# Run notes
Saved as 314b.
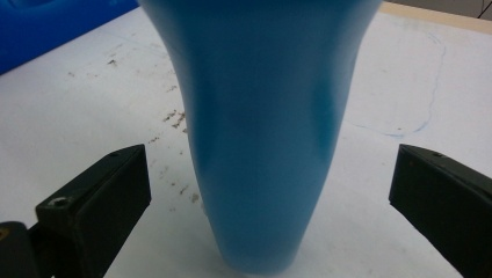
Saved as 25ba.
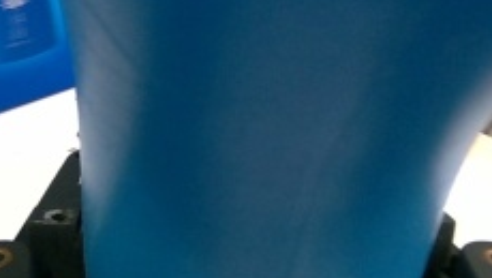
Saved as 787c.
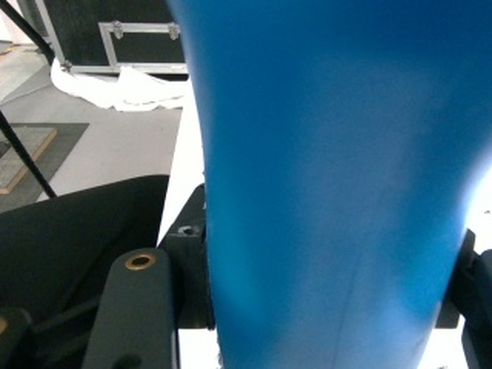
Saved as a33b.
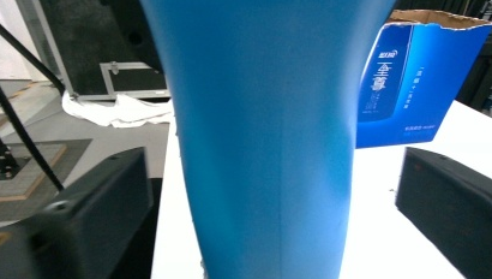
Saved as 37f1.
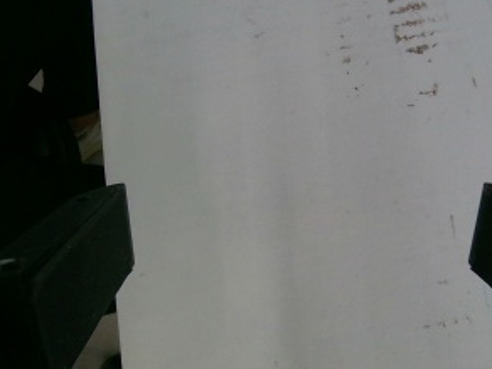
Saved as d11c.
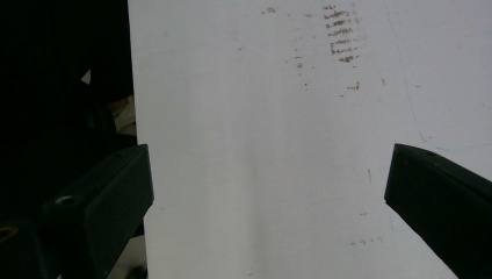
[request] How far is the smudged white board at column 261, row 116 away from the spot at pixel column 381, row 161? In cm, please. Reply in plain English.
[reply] A straight line from the smudged white board at column 261, row 116 to the spot at pixel column 381, row 161 would be 14 cm long.
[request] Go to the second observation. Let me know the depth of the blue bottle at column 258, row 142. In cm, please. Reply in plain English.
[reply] From where the picture was taken, the blue bottle at column 258, row 142 is about 5 cm away.
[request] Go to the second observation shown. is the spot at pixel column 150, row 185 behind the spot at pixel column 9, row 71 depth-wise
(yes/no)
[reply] No.
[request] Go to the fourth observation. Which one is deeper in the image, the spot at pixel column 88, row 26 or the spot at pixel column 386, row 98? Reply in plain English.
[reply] Of the pair the spot at pixel column 386, row 98 and the spot at pixel column 88, row 26, the one farther out is the spot at pixel column 88, row 26.
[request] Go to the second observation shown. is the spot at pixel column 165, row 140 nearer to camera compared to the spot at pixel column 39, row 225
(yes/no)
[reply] Yes.
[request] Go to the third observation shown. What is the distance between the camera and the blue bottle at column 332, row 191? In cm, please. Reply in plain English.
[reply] The image puts the blue bottle at column 332, row 191 at a depth of 5 cm.
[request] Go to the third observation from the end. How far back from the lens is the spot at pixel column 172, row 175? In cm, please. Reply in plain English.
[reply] The spot at pixel column 172, row 175 lies at roughly 32 cm from the camera.
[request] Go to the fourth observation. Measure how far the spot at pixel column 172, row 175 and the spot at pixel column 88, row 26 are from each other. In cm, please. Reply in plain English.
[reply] Straight-line distance, the spot at pixel column 172, row 175 to the spot at pixel column 88, row 26: 163 cm.
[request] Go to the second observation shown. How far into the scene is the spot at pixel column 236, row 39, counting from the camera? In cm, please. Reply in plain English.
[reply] Measured from the camera, the spot at pixel column 236, row 39 is 5 cm away.
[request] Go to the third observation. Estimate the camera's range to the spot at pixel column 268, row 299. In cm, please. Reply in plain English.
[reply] In camera coordinates, the spot at pixel column 268, row 299 has a depth of 7 cm.
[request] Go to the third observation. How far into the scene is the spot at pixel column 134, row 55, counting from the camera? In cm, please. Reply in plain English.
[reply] The camera depth at the spot at pixel column 134, row 55 is 172 cm.
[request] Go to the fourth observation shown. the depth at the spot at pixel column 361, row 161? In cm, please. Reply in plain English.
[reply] The range from the camera to the spot at pixel column 361, row 161 is 34 cm.
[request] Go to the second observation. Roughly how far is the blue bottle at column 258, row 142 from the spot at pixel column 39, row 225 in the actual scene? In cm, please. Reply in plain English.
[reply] A string stretched from the blue bottle at column 258, row 142 to the spot at pixel column 39, row 225 would measure 5 cm.
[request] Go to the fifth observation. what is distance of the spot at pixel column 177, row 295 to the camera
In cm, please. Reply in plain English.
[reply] The camera sees the spot at pixel column 177, row 295 at a depth of 26 cm.
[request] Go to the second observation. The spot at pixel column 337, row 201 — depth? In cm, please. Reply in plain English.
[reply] The camera's distance to the spot at pixel column 337, row 201 comes out to 6 cm.
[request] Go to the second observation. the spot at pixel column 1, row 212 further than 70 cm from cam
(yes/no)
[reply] No.
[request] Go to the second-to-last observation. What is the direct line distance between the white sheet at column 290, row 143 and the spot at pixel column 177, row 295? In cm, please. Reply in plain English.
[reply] The actual distance between the white sheet at column 290, row 143 and the spot at pixel column 177, row 295 is close to 13 cm.
